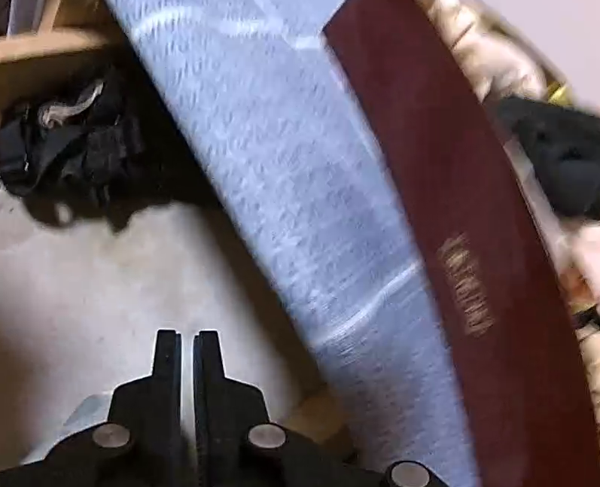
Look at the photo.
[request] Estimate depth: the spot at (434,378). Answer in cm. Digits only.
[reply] 15.0
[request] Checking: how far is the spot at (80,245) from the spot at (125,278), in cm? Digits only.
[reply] 3.3
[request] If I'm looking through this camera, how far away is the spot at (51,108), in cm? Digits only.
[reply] 21.2
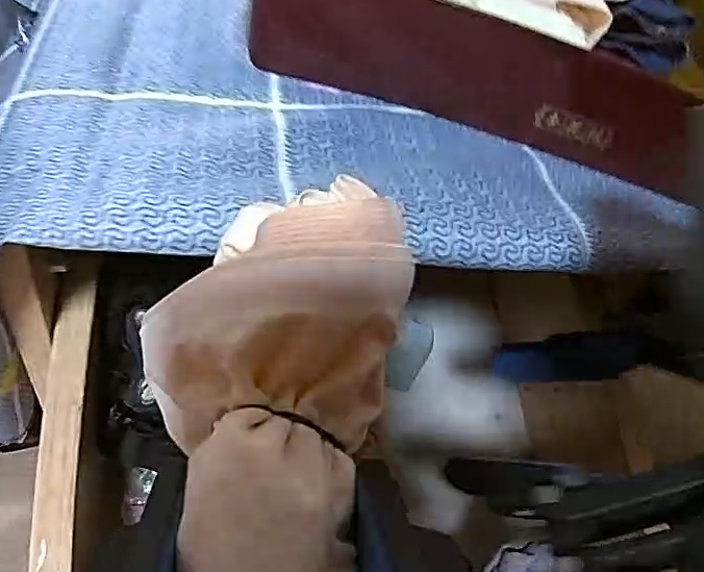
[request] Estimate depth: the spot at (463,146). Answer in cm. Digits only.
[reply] 25.1
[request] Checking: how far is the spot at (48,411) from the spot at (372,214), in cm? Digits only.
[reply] 16.9
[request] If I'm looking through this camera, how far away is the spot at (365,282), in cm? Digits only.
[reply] 11.6
